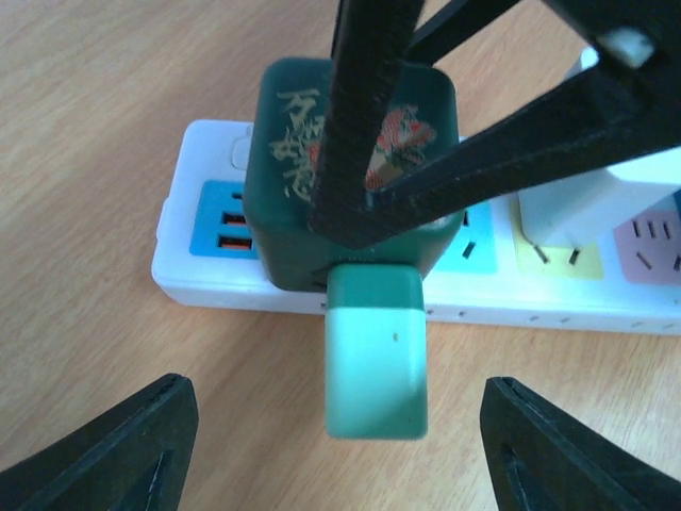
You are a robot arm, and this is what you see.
> From where the camera is, is the white plug at pixel 596,203 the more distant one compared to the mint-green adapter at pixel 378,363? Write 1 for yes and 0 for no.
1
> Check if point 643,209 is closer to camera than the dark green cube plug at pixel 293,160. Write 1 for yes and 0 for no.
0
> Please verify whether the lens is less than 100 mm from point 161,120. Write 1 for yes and 0 for no.
0
> how far the white plug at pixel 596,203 from the mint-green adapter at pixel 378,363
[millimetres] No need to be exact.
87
> what is distance of point 487,371 to the camera
[millimetres] No need to be exact.
173
> Compute the norm of the vector from the dark green cube plug at pixel 293,160 to point 487,371. [millimetres] No need to be exact.
124
> Which is at a greater distance from the camera, point 122,392 or point 172,386?
point 122,392
